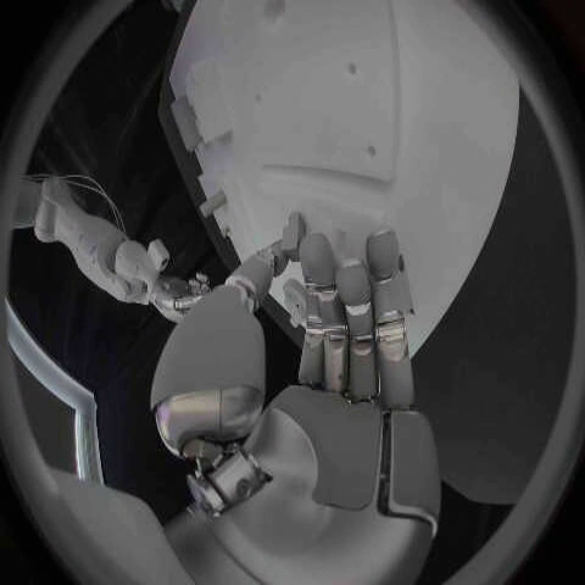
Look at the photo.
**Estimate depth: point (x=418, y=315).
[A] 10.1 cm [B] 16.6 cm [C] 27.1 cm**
[A] 10.1 cm

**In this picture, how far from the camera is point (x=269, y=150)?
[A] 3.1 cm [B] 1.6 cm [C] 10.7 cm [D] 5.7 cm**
[C] 10.7 cm

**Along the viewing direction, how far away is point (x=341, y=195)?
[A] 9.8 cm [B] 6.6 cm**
[A] 9.8 cm

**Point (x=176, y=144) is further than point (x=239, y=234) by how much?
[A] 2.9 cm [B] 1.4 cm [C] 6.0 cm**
[C] 6.0 cm

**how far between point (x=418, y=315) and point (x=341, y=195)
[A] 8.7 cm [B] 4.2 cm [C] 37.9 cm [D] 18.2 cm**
[A] 8.7 cm

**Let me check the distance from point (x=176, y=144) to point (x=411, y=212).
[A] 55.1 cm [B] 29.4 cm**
[A] 55.1 cm

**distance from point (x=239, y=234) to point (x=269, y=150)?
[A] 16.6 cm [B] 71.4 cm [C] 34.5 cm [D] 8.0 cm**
[A] 16.6 cm

